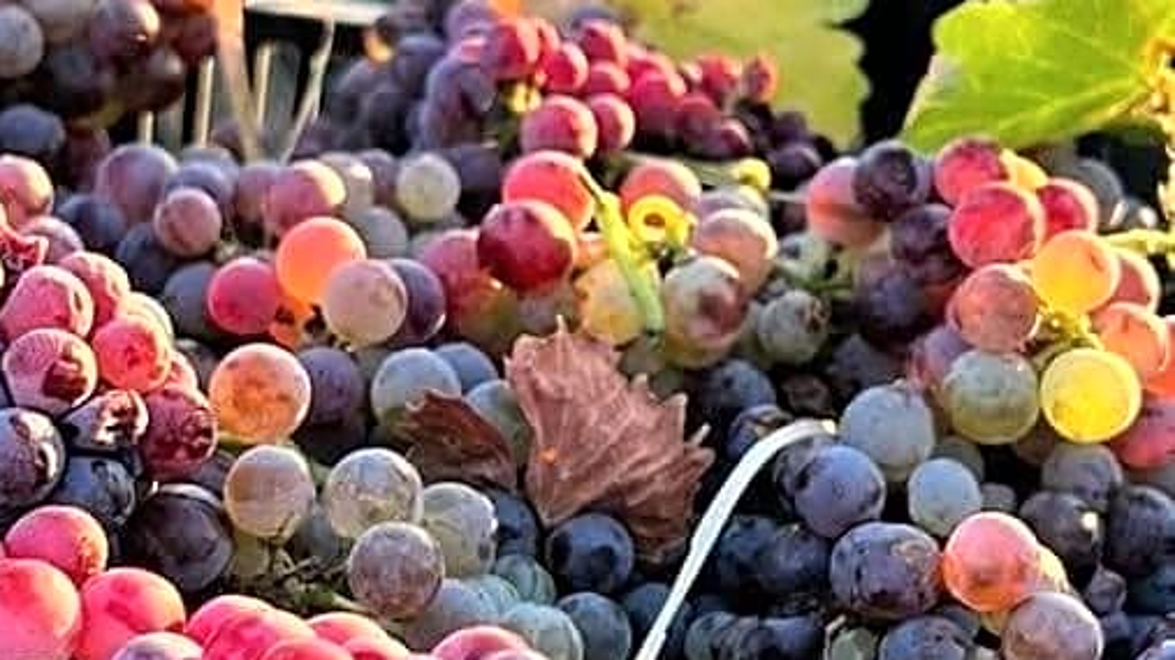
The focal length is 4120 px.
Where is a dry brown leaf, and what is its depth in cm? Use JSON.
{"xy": [603, 441], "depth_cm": 66.4}
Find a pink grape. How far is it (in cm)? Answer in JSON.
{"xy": [19, 617], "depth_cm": 56.7}
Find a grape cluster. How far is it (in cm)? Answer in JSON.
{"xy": [26, 15], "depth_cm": 80.1}
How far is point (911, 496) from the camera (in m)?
0.66
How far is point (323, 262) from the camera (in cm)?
70.9
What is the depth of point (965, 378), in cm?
67.3
